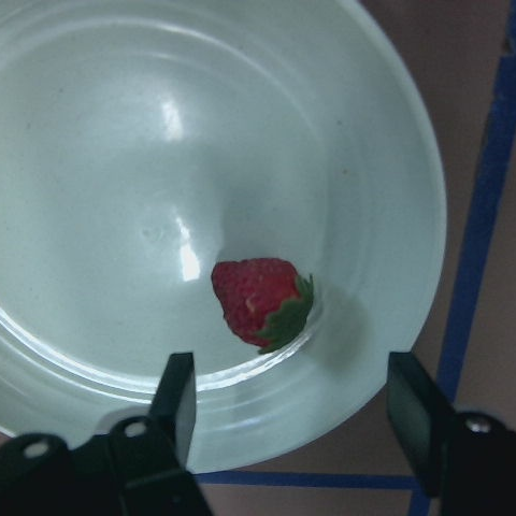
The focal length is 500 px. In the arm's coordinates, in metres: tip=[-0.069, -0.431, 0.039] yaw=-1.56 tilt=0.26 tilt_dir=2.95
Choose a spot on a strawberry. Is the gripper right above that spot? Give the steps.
Strawberry: at (264, 298)
Spot straight below the gripper: (292, 345)
Gap right in the picture ≈ -0.010 m
Gap up in the picture ≈ 0.019 m
Picture right, in the arm's axes = (cos(yaw), sin(yaw)) = (cos(-1.56), sin(-1.56)) = (0.011, -1.000)
Picture up, in the arm's axes = (-sin(yaw), cos(yaw)) = (1.000, 0.011)
Move = gap right · picture right + gap up · picture up = -0.010 · (0.011, -1.000) + 0.019 · (1.000, 0.011) = (0.019, 0.010) m
Target = tip + move = (-0.069, -0.431) + (0.019, 0.010) = (-0.050, -0.421) m
Length of the move = √(0.019² + 0.010²) = 0.021 m
Lined up (within 0.02 m)? 0.021 ≥ 0.02, so no
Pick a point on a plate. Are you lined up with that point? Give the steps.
Plate: at (102, 149)
Spot straight below the gripper: (292, 345)
Gap right in the picture ≈ -0.062 m
Gap up in the picture ≈ 0.065 m
Picture right, in the arm's axes = (cos(yaw), sin(yaw)) = (cos(-1.56), sin(-1.56)) = (0.011, -1.000)
Picture up, in the arm's axes = (-sin(yaw), cos(yaw)) = (1.000, 0.011)
Move = gap right · picture right + gap up · picture up = -0.062 · (0.011, -1.000) + 0.065 · (1.000, 0.011) = (0.064, 0.063) m
Target = tip + move = (-0.069, -0.431) + (0.064, 0.063) = (-0.005, -0.368) m
Length of the move = √(0.064² + 0.063²) = 0.090 m
Lined up (within 0.02 m)? 0.090 ≥ 0.02, so no
